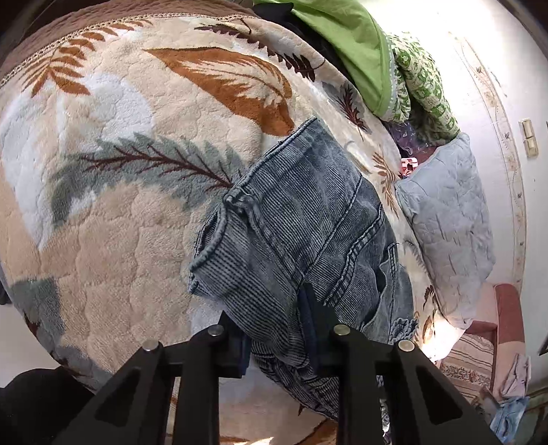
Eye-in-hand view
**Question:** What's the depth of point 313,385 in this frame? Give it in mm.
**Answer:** 95

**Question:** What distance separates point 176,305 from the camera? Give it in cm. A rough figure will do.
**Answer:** 10

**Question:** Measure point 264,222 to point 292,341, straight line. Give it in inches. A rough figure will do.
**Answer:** 2

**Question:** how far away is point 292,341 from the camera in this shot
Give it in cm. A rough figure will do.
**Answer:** 9

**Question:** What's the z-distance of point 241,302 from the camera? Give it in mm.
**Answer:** 77

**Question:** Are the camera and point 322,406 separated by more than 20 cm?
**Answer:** No.

